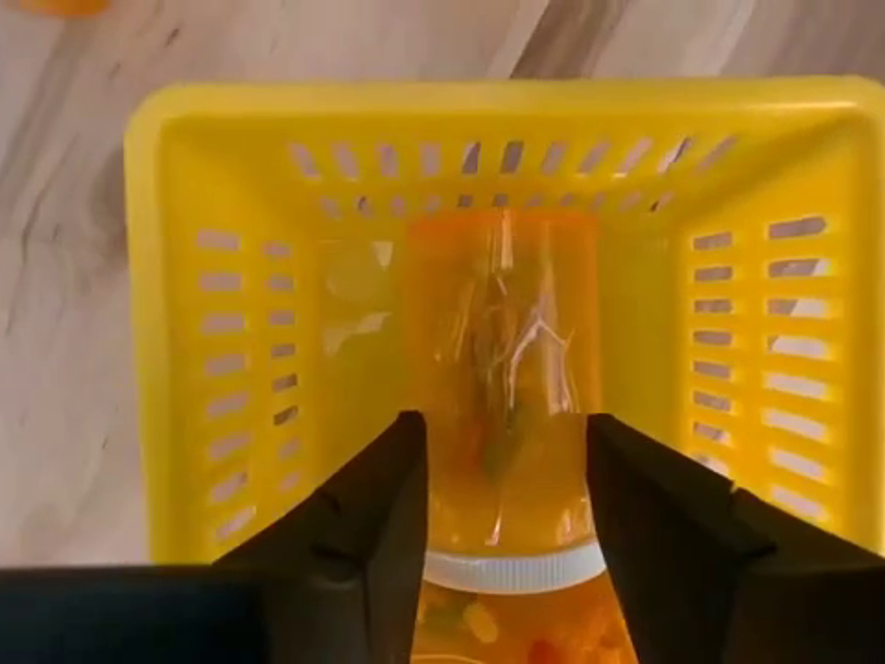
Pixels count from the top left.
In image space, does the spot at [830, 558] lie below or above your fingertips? below
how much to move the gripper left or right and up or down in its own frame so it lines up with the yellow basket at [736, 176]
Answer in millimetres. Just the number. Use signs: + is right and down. 40, -44
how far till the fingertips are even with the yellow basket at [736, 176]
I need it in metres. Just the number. 0.016
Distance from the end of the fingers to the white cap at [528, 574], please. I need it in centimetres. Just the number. 2.8
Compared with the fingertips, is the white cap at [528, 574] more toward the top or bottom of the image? bottom
